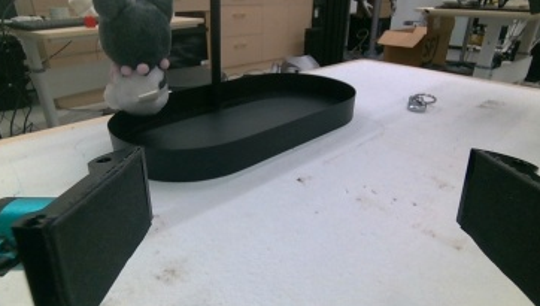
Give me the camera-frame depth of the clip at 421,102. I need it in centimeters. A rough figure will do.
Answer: 43 cm.
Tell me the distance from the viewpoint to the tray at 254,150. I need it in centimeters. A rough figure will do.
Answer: 28 cm.
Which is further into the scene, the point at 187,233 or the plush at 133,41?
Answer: The plush at 133,41.
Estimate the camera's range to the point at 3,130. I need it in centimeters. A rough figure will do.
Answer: 185 cm.
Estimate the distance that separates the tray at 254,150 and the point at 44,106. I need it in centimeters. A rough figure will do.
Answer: 170 cm.
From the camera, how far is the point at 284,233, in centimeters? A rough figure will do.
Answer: 20 cm.
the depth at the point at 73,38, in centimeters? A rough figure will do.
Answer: 120 cm.
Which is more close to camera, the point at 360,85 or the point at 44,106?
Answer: The point at 360,85.
